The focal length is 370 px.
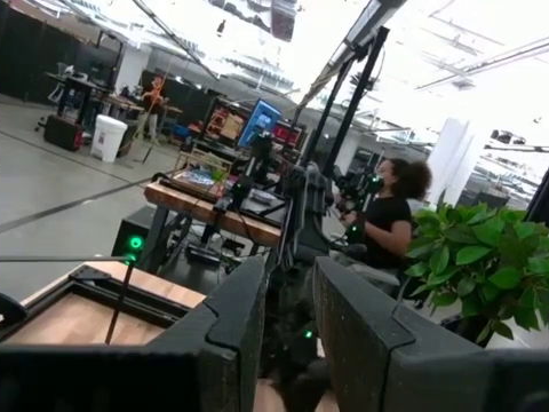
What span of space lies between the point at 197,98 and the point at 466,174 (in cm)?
372.7

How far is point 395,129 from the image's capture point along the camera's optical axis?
5.125 meters

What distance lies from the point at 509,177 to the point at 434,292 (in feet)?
16.451

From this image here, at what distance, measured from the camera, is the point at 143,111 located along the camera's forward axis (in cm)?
528.8

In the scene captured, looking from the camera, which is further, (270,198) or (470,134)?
(470,134)

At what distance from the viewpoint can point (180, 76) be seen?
5.231m

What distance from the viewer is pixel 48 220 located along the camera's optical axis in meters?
2.855

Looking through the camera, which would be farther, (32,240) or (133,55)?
(133,55)

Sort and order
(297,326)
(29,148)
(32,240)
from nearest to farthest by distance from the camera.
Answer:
(297,326), (32,240), (29,148)

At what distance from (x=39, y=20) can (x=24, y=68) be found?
27.14 inches

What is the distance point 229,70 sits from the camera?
5.163 meters

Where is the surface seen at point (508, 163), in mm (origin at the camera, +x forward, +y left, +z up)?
(4709, -2916, 535)

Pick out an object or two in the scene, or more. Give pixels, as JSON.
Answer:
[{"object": "person", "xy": [383, 218]}]

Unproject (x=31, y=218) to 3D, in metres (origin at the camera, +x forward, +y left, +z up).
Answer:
(2.772, 1.885, -0.093)

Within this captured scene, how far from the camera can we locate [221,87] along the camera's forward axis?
206.68 inches

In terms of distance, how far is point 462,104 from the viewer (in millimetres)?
4860

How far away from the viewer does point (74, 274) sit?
69.9cm

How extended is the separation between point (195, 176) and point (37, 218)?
167.5 cm
